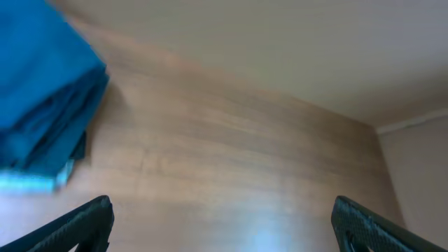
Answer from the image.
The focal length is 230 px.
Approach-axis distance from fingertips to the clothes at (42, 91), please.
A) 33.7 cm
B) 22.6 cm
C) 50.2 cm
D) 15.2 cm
B
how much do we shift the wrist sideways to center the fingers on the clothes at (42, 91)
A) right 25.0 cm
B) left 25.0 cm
B
